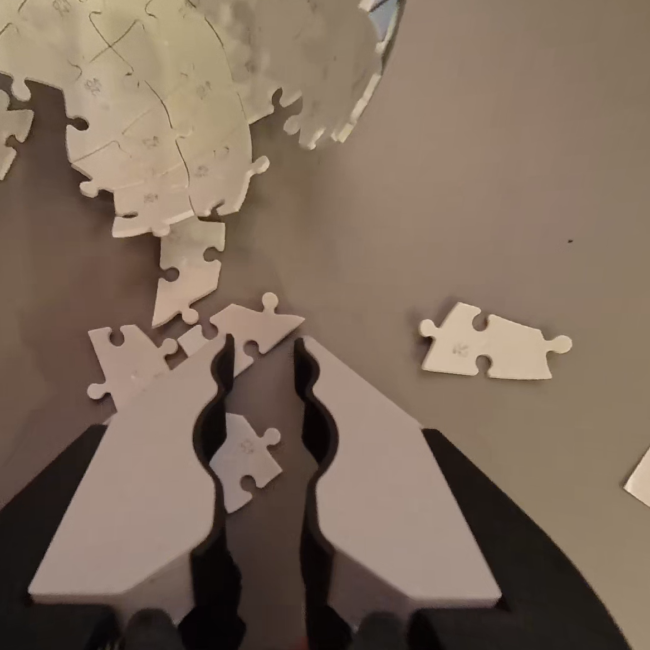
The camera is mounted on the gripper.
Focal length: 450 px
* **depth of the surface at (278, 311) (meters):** 0.158
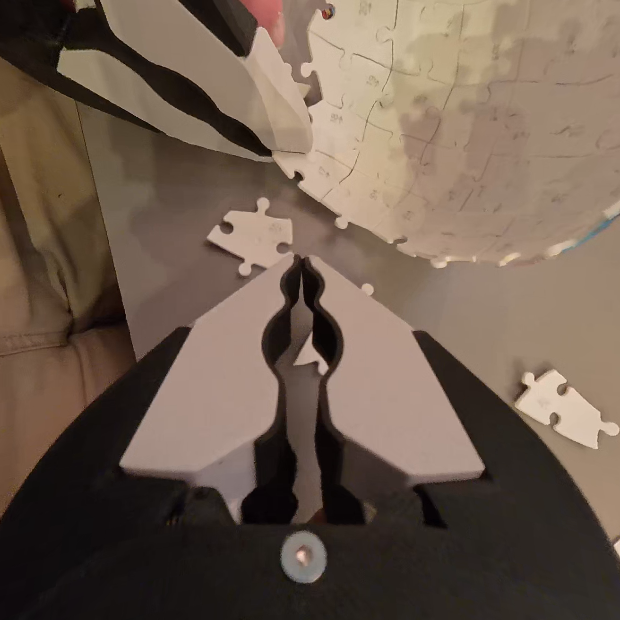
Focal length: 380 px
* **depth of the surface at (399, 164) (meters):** 0.168
